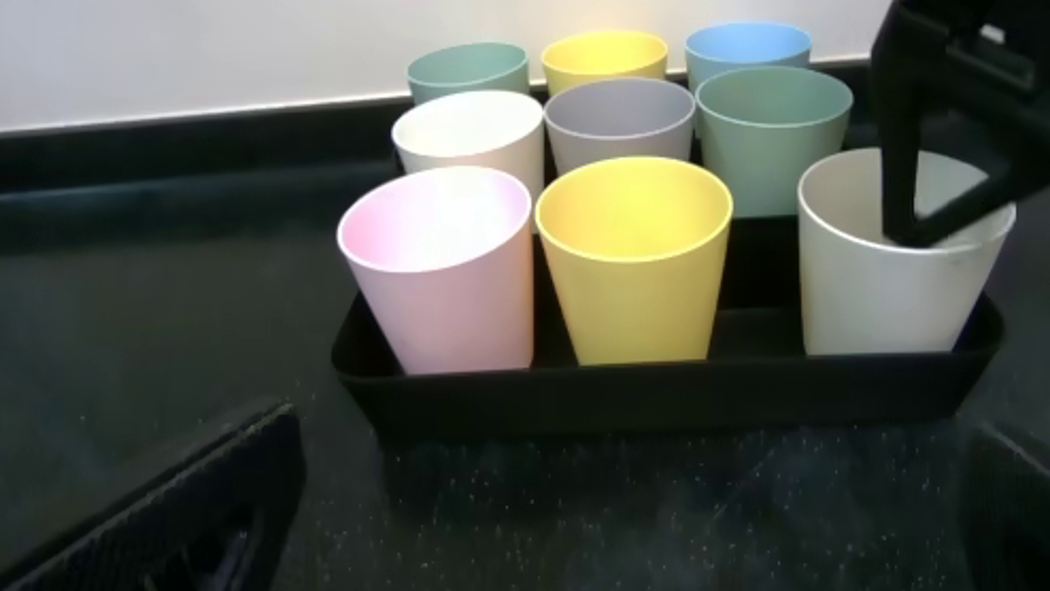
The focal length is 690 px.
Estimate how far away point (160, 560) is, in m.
0.068
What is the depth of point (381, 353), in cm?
30.7
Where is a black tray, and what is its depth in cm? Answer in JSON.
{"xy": [757, 385], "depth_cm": 26.9}
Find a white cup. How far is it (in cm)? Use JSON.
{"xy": [477, 126], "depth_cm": 36.2}
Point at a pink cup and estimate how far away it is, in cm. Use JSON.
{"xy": [434, 230], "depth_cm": 29.5}
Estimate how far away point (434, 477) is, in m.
0.274
